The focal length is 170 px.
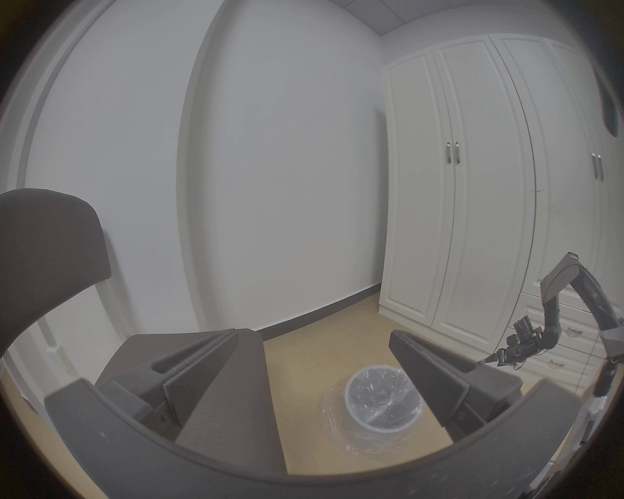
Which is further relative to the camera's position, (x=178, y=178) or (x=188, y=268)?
(x=188, y=268)

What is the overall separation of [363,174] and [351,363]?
1.161 m

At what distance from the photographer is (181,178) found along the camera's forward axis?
1.416 ft

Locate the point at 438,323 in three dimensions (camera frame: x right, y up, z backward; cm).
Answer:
(73.0, -41.9, -77.9)

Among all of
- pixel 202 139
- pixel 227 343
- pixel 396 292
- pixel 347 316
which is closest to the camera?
pixel 227 343

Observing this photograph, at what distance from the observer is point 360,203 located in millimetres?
1113

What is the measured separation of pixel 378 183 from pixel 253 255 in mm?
1034

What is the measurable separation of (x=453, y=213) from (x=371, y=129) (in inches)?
33.85

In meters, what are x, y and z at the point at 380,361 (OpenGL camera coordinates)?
(0.357, -0.574, -0.737)

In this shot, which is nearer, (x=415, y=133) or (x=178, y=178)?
(x=178, y=178)

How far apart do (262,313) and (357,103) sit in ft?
4.955

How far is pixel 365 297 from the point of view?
1366 millimetres

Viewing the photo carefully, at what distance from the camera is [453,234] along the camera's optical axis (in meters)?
0.684

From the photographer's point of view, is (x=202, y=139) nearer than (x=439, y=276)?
Yes

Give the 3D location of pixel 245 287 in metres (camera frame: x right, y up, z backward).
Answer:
(-0.323, -0.182, -0.779)

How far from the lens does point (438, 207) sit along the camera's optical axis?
0.730m

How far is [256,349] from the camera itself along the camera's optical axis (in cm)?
32.4

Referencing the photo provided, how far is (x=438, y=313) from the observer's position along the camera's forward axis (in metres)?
0.780

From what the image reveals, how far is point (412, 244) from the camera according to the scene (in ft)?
2.913

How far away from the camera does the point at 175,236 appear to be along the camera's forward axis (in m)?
0.362

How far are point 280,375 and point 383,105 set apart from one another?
200.5 centimetres

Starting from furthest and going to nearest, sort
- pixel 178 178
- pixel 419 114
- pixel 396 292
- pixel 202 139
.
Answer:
1. pixel 396 292
2. pixel 419 114
3. pixel 202 139
4. pixel 178 178
